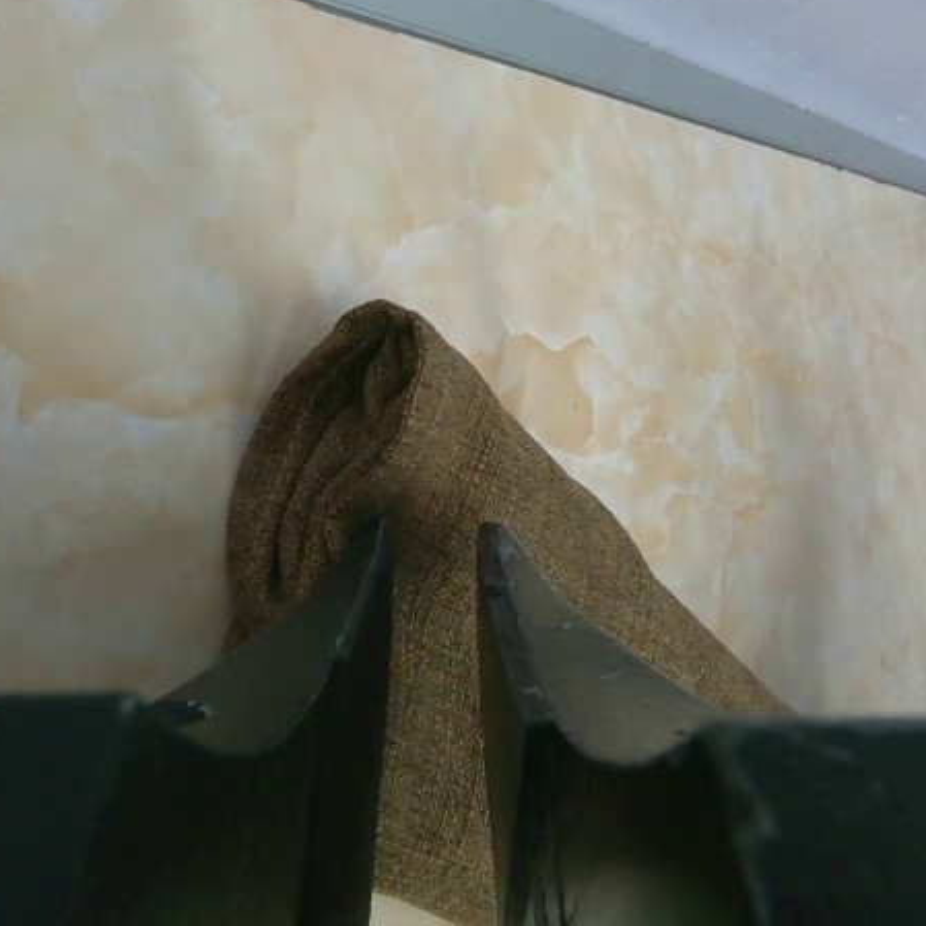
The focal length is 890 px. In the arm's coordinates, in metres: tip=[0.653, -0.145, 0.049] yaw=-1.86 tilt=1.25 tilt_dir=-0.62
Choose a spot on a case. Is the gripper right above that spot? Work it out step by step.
Case: pixel (394, 394)
Where the gripper would land: (433, 546)
Gap right in the image ~ -0.010 m
Gap up in the image ~ 0.024 m
Image right, in the arm's axes = (cos(yaw), sin(yaw)) = (cos(-1.86), sin(-1.86)) = (-0.285, -0.958)
Image up, in the arm's axes = (-sin(yaw), cos(yaw)) = (0.958, -0.285)
Move = gap right * image right + gap up * image up = -0.010 * (-0.285, -0.958) + 0.024 * (0.958, -0.285) = (0.026, 0.003) m
Goal = tip + move = (0.653, -0.145) + (0.026, 0.003) = (0.679, -0.142) m
Distance to move = sqrt(0.026**2 + 0.003**2) = 0.026 m
Lined up (within 0.02 m)? 0.026 >= 0.02, so no
